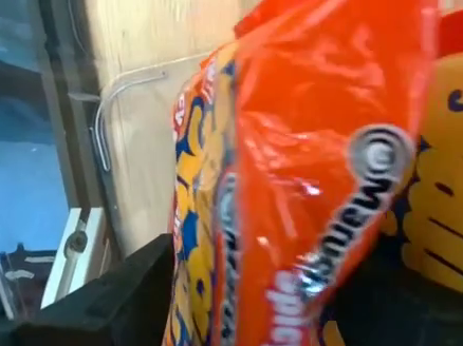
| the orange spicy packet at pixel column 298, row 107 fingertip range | 0.06 m |
